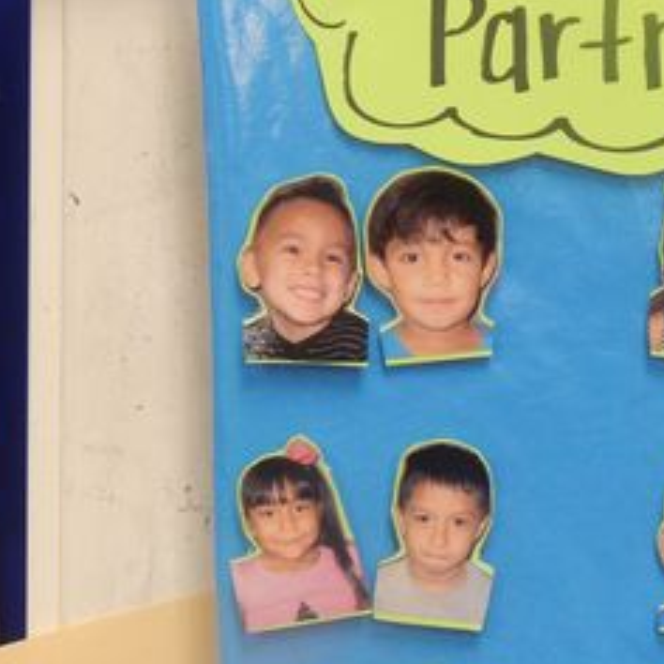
please estimate depth for the smiling boy photo located at (434, 265)
Use metres. Roughly is fine.
1.5

How long would a straight line from the smiling boy photo located at (434, 265) to the surface at (617, 229) be? Use metres. Roughly is fine.
0.1

depth from camera for the surface at (617, 229)
Use metres. Roughly is fine.
1.5

